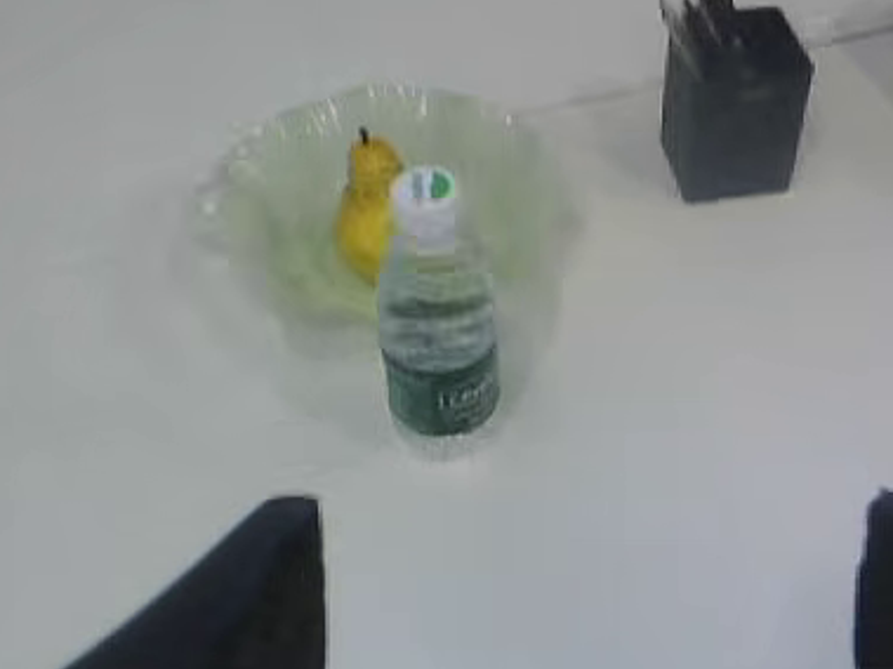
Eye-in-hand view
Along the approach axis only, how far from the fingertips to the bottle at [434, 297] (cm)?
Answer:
40.2
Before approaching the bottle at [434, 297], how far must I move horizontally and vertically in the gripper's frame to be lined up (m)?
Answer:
0.068 left, 0.130 down
